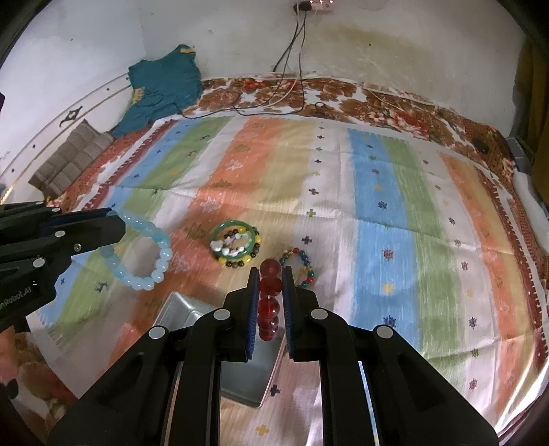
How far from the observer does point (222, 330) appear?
0.071m

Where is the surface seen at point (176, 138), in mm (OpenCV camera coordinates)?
(-311, -277, 587)

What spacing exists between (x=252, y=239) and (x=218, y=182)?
0.579 feet

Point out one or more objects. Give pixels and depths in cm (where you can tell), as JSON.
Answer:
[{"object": "folded striped cushion", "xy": [70, 155]}, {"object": "metal tray", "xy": [247, 374], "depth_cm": 21.1}, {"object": "red bead bracelet", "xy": [269, 295]}]

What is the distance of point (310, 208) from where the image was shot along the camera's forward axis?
0.377 metres

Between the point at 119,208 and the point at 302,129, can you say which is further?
the point at 302,129

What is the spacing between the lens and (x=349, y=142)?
21.01 inches

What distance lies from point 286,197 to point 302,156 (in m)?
0.148

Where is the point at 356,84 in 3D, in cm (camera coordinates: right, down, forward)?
(36.2, -61.3, 72.4)

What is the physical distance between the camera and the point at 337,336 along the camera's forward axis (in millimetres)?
65

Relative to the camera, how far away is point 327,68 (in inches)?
29.19

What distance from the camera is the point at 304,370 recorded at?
0.211 metres

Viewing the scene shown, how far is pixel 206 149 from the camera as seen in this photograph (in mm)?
522

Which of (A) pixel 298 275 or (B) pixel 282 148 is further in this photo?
(B) pixel 282 148

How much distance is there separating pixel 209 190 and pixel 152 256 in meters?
0.177

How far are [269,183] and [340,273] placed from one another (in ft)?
0.753

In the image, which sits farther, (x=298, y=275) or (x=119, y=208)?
(x=119, y=208)

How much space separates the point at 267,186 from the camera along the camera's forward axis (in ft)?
1.386
